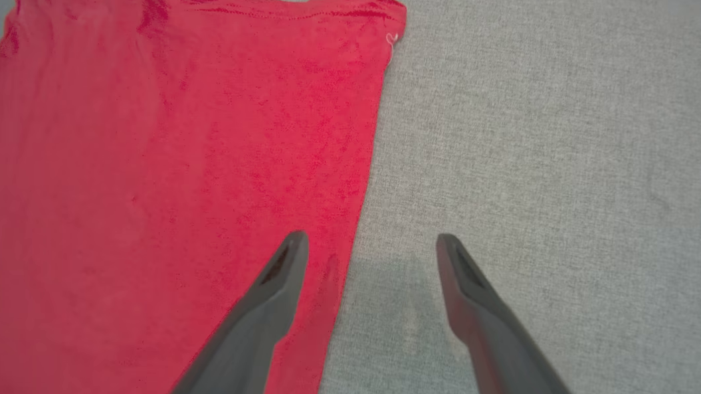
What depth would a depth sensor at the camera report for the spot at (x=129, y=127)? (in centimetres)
Somewhere near 23.1cm.
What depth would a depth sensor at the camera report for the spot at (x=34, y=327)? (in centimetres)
Somewhere near 21.1cm.
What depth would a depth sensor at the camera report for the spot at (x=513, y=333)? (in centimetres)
Somewhere near 6.8cm.
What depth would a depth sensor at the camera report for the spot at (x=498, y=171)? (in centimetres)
Somewhere near 20.1cm.
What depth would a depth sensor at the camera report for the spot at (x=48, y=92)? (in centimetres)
Somewhere near 24.7cm.
